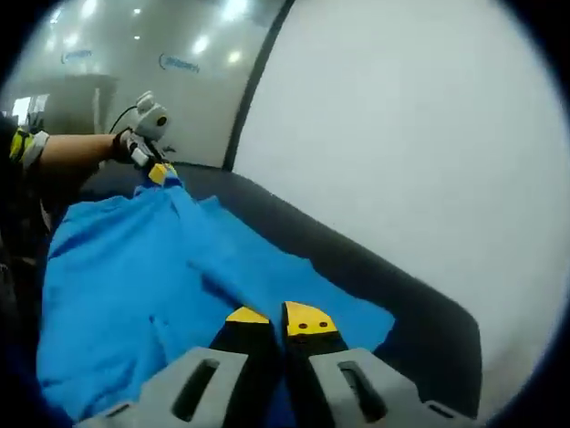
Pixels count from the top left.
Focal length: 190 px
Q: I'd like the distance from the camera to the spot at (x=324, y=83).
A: Maybe 23.3 in.
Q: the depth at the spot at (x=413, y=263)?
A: Roughly 15.7 in from the viewpoint.
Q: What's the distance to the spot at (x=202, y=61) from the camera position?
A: It's roughly 27.7 in from the lens.
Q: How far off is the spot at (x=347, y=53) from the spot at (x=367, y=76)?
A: About 6.4 in, straight-line.
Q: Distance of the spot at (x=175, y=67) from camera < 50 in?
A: yep
